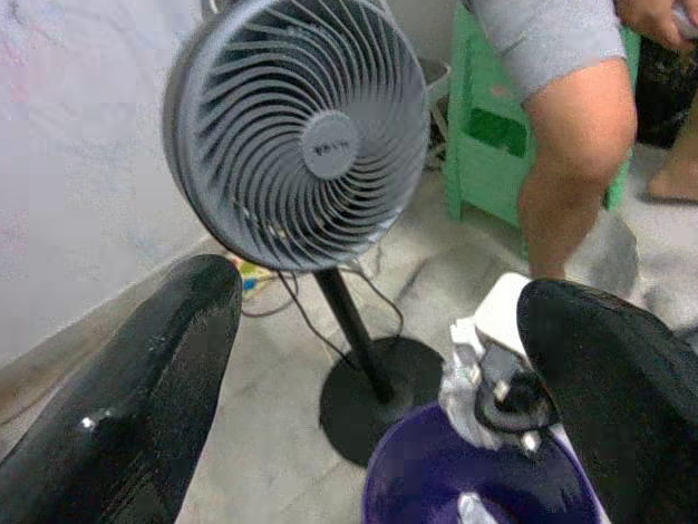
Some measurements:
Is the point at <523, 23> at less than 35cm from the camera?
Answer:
No
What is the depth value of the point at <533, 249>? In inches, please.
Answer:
The depth is 31.3in.
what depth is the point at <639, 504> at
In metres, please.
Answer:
Estimated at 0.067m.
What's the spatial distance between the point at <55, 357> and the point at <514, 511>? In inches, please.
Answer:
It comes to 45.4in.
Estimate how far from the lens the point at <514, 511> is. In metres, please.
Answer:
I'd estimate 0.700m.
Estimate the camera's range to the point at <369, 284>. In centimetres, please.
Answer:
That's 112.1cm.
